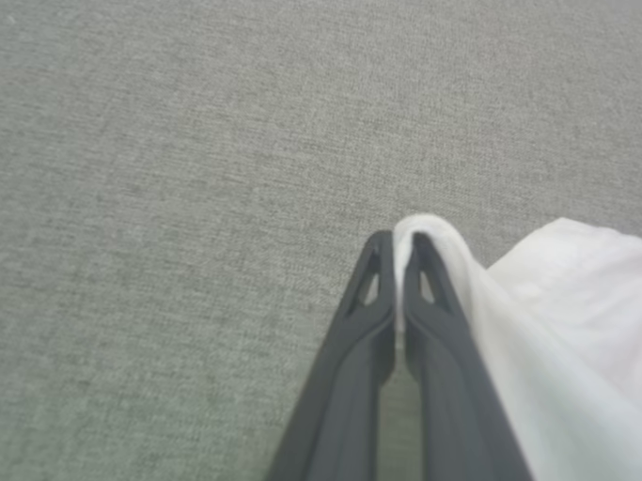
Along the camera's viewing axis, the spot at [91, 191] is 16.0 centimetres out.
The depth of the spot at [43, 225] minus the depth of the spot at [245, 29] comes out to -5.9 centimetres.
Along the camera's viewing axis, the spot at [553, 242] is 15.4 centimetres out.
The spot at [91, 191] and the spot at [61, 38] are 8.5 centimetres apart.
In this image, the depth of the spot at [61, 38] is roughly 20.1 centimetres.
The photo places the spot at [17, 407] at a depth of 12.9 centimetres.
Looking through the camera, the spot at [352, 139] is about 17.8 centimetres away.
